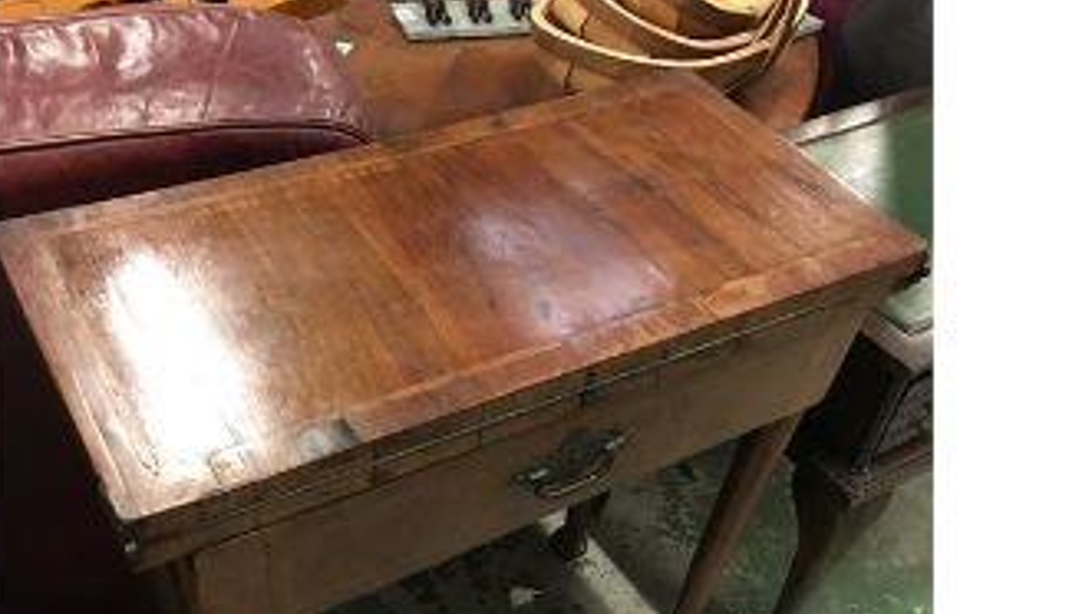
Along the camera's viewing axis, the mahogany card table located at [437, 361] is 117 centimetres out.
